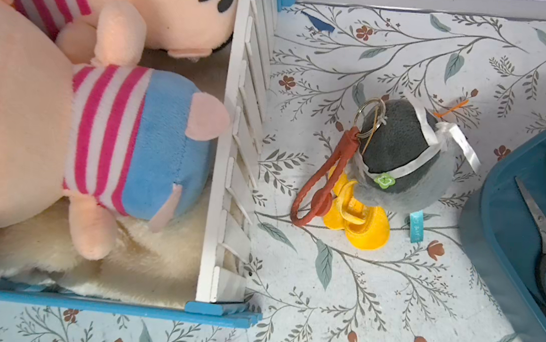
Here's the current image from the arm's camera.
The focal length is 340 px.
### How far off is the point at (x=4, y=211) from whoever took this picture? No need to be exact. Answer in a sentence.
Along the camera's viewing axis, the point at (x=4, y=211) is 19 centimeters out.

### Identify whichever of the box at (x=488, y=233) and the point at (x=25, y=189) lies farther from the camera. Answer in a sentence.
Between the box at (x=488, y=233) and the point at (x=25, y=189), the object deeper in the scene is the box at (x=488, y=233).

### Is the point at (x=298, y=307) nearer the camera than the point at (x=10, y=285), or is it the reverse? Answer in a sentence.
Out of the point at (x=298, y=307) and the point at (x=10, y=285), closest to the camera is the point at (x=10, y=285).

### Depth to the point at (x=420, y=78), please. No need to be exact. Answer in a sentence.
The distance from the camera to the point at (x=420, y=78) is 32 centimeters.

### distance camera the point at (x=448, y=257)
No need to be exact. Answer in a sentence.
Seen from the camera, the point at (x=448, y=257) lies at a depth of 27 centimeters.

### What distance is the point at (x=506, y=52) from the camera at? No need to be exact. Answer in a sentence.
The depth at the point at (x=506, y=52) is 32 centimeters.

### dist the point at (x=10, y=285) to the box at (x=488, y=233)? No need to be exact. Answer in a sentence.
From the point at (x=10, y=285) to the box at (x=488, y=233) it is 30 centimeters.

